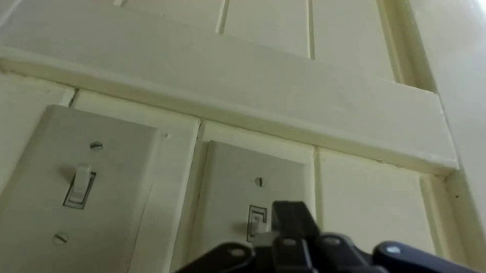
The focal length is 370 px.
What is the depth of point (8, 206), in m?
0.185
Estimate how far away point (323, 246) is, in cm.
12.5
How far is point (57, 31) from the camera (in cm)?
24.3
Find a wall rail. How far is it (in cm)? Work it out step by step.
Pixel: (222, 83)
Endpoints: (5, 24), (449, 132)
Size in pixels = sqrt((449 - 5)^2 + (132 - 24)^2) = 457 px
Real size: about 31.8 cm
Depth = focal length * real size / size in pixels = 370 * 31.8 / 457 = 25.7 cm
